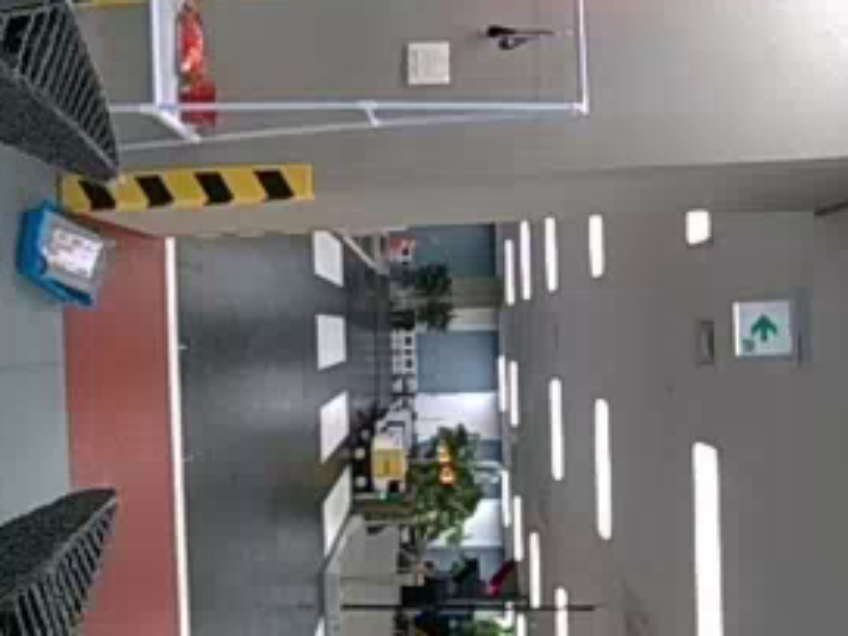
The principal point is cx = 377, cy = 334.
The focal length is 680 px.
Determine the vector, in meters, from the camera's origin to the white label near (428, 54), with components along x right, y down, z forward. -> (0.150, -0.823, 1.983)
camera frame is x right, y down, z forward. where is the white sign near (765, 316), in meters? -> (1.618, -0.073, 2.801)
